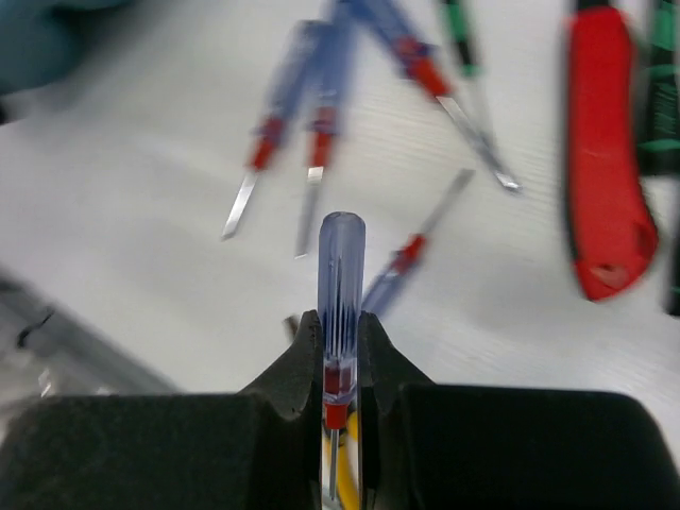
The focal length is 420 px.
Out of the blue-handled screwdriver seen at (341, 278) and the surface at (313, 372), which is closer in?
The surface at (313, 372)
need distance the blue-handled screwdriver seen at (341, 278) to the surface at (506, 418)
Approximately 4 inches
Please identify which of the surface at (420, 152) and the surface at (622, 276) is nearest the camera.
The surface at (622, 276)
